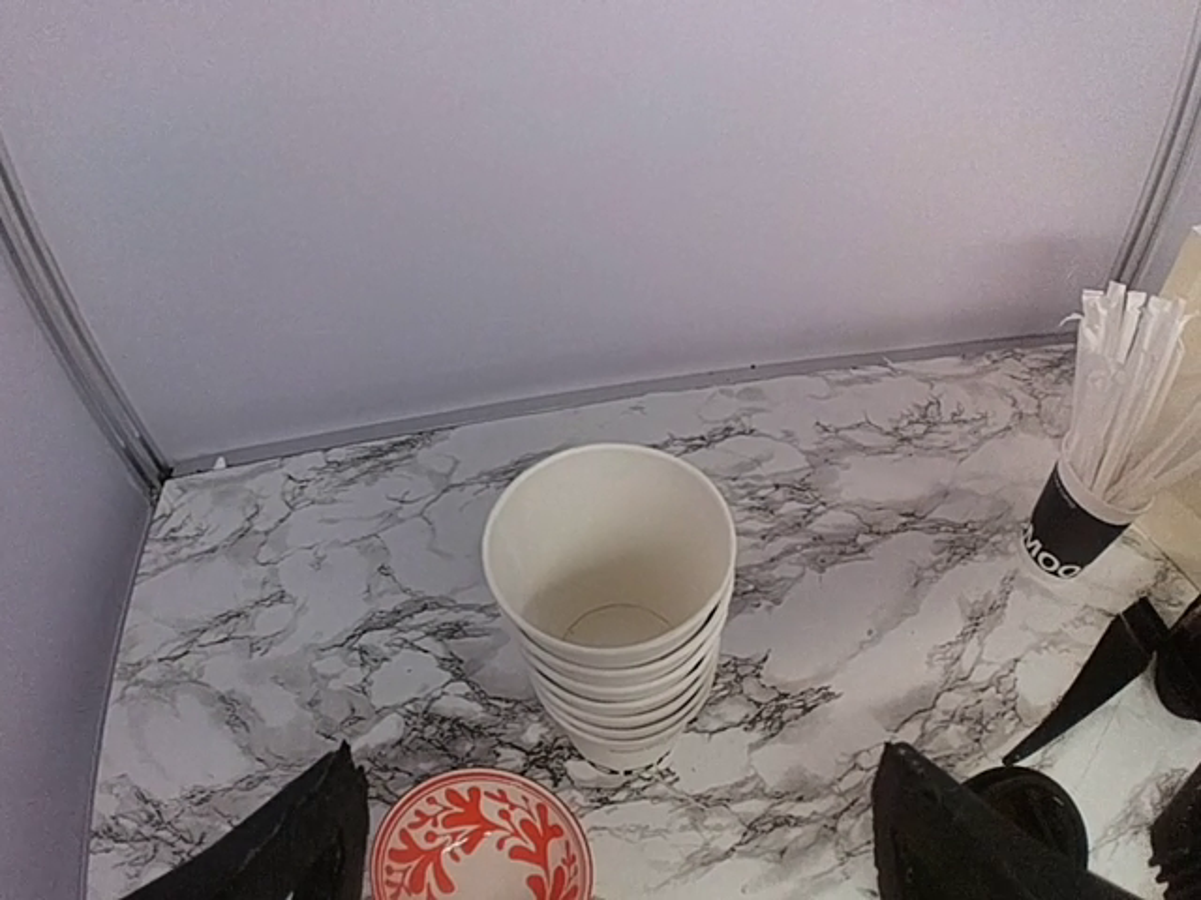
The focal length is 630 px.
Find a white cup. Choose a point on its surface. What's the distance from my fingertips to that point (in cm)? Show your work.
Where the fingertips would meet: at (618, 792), depth ≈ 9.3 cm
White cup: at (610, 548), depth ≈ 27.8 cm
Ahead = object depth - fingertip depth = 27.8 - 9.3 = 18.5 cm
Right of the fingertips ≈ -0.2 cm
Down from the fingertips ≈ -1.5 cm
Total distance = √(ahead² + right² + down²) = √(18.5² + (-0.2)² + (-1.5)²) = 18.6 cm
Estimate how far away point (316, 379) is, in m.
0.545
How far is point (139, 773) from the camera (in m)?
0.335
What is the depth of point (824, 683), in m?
0.392
